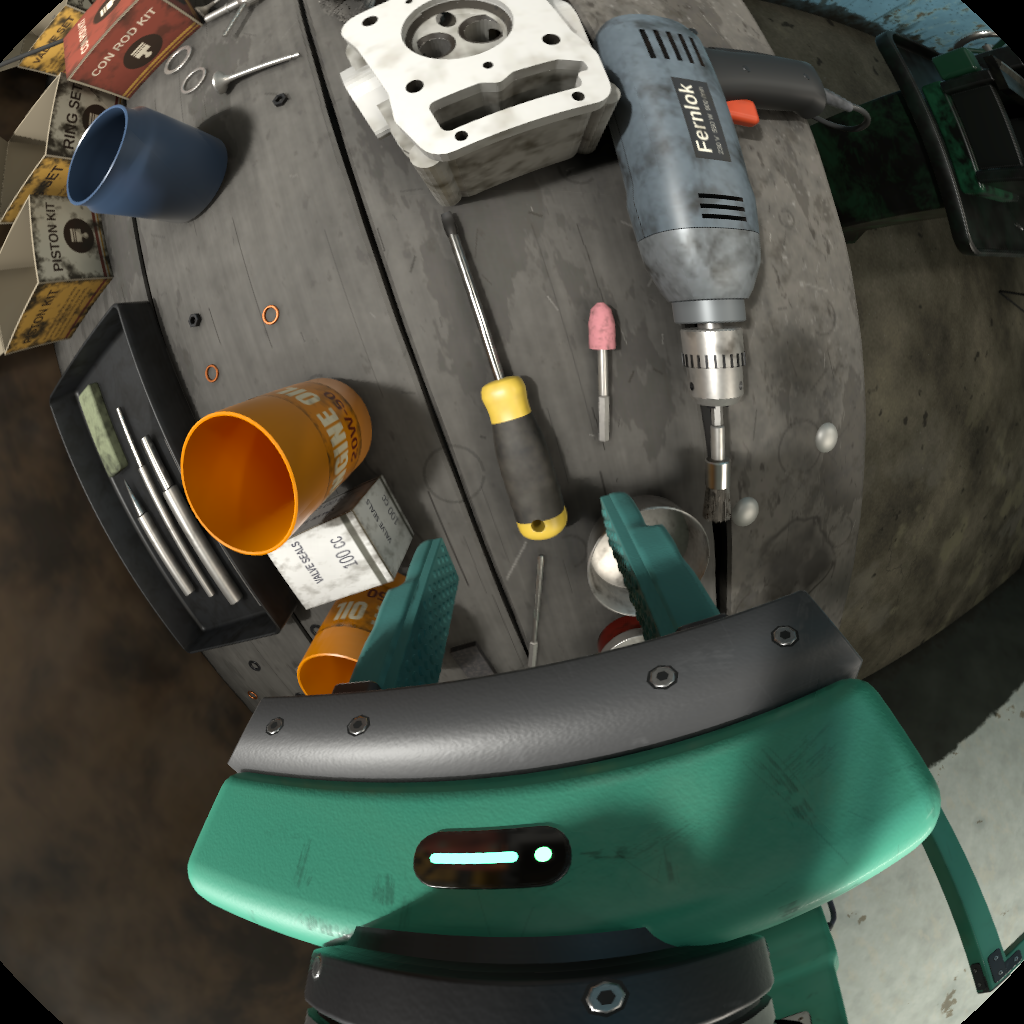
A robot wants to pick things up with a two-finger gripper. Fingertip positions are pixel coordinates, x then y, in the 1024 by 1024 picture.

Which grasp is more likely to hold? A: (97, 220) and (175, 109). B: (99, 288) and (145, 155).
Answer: A

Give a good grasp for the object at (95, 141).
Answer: [[101, 225], [159, 100]]

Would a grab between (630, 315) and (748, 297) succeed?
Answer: No

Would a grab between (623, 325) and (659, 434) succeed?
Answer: No

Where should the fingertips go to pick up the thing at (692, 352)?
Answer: [[647, 318], [741, 406]]

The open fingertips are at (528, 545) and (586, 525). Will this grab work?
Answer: No

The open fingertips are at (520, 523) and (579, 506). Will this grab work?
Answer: No

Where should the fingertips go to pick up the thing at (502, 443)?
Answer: [[483, 434], [547, 411]]

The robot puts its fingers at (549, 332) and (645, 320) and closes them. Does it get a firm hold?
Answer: Yes

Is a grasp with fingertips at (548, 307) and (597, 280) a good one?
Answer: No

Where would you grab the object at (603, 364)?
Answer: [[579, 374], [623, 373]]

